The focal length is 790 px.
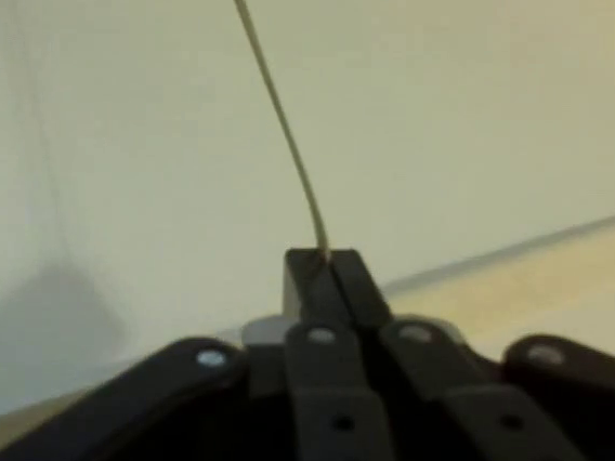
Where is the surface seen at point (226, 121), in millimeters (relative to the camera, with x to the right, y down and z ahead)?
(-28, -38, 273)

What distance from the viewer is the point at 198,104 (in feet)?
0.881

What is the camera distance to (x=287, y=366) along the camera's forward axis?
0.122 metres

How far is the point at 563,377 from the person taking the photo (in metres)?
0.122

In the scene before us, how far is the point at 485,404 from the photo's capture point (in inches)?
4.22

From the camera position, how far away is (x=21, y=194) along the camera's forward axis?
218 mm

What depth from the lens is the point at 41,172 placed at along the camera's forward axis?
224 mm

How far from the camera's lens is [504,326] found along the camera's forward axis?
34.5 centimetres

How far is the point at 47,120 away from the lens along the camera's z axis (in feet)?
0.757

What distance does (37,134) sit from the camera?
0.227 metres

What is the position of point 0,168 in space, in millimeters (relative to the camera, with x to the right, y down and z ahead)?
(-88, -18, 217)

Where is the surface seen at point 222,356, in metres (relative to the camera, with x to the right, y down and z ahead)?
(-0.013, 0.019, 0.120)
